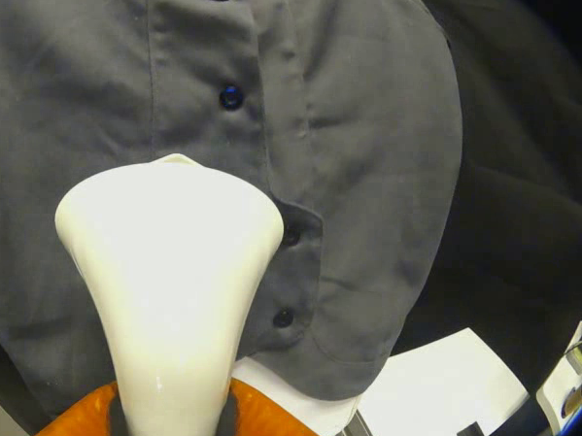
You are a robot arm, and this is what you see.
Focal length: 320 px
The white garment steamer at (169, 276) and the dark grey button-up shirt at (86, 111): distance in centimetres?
approx. 13.7 cm

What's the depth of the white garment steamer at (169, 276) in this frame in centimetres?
approx. 10.3 cm

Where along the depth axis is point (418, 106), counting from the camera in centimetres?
approx. 23.6 cm

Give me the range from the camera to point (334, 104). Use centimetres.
approx. 21.8 cm

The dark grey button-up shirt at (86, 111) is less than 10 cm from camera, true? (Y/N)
N

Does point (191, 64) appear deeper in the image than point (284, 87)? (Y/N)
N

